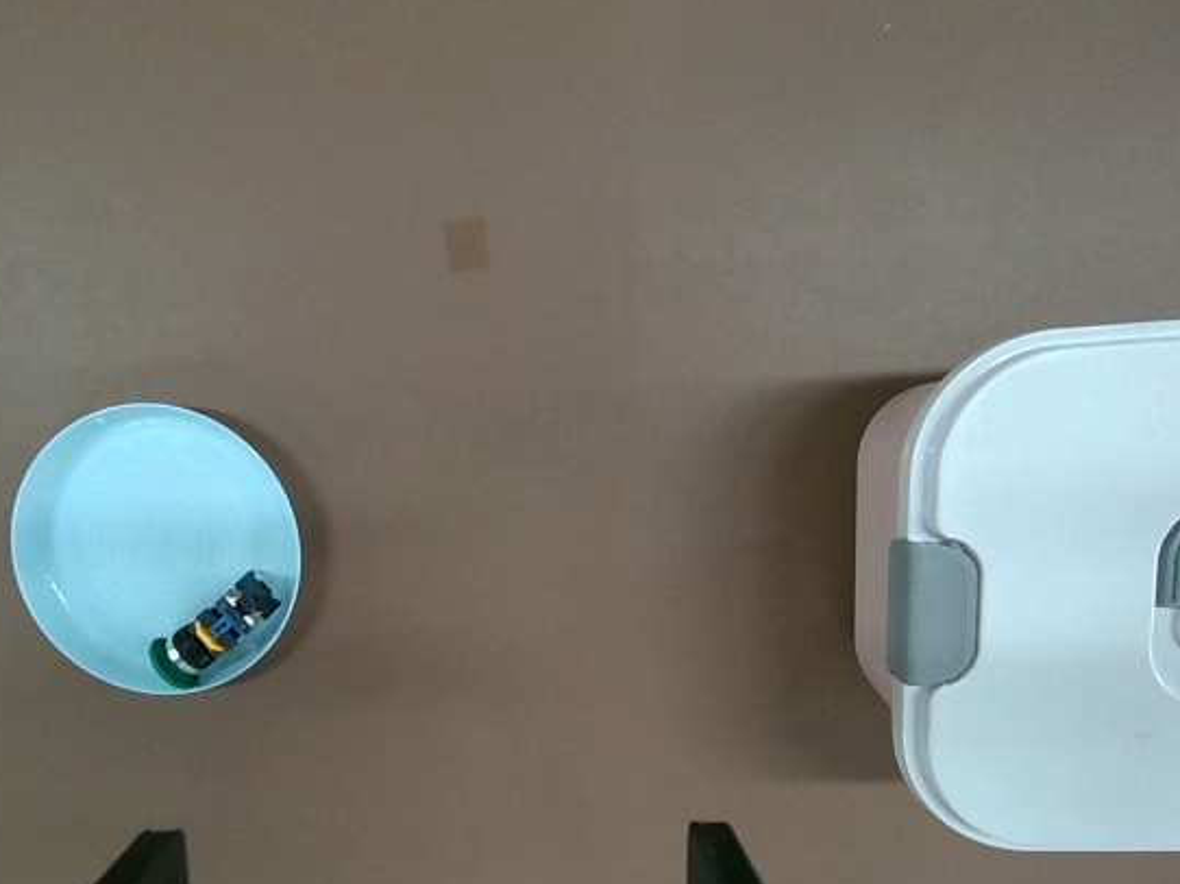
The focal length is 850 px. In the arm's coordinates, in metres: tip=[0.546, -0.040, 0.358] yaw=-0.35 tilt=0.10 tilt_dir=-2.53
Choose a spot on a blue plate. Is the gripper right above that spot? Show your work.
Blue plate: pixel (149, 506)
Spot straight below the gripper: (515, 519)
Error right in the picture ≈ -0.233 m
Error up in the picture ≈ 0.010 m
Picture right, in the arm's axes = (cos(yaw), sin(yaw)) = (cos(-0.35), sin(-0.35)) = (0.939, -0.343)
Picture up, in the arm's axes = (-sin(yaw), cos(yaw)) = (0.343, 0.939)
Move = error right × picture right + error up × picture up = -0.233 × (0.939, -0.343) + 0.010 × (0.343, 0.939) = (-0.215, 0.089) m
Target = tip + move = (0.546, -0.040) + (-0.215, 0.089) = (0.331, 0.049) m
Length of the move = √((-0.215)² + 0.089²) = 0.233 m
Lined up (within 0.02 m)? 0.233 ≥ 0.02, so no
